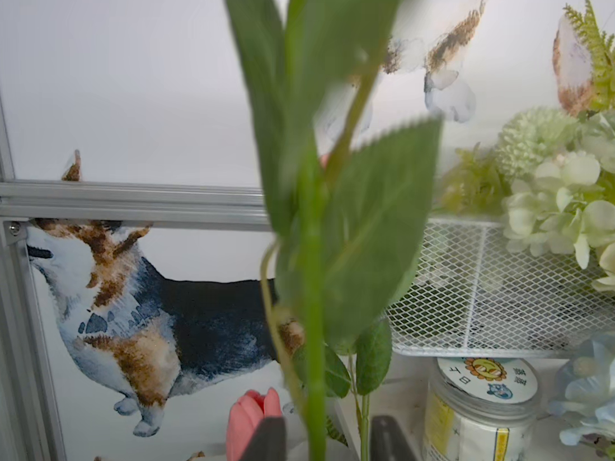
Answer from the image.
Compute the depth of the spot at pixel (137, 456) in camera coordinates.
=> Around 50.6 cm
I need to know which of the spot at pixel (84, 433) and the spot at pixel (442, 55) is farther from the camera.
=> The spot at pixel (84, 433)
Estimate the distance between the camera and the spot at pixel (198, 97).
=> Around 38.0 cm
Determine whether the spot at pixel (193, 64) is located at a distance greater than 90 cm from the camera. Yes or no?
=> No
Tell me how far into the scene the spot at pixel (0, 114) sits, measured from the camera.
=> Around 38.8 cm
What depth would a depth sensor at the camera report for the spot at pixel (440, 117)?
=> Around 37.8 cm
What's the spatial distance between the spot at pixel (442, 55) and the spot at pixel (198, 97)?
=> Around 24.6 cm
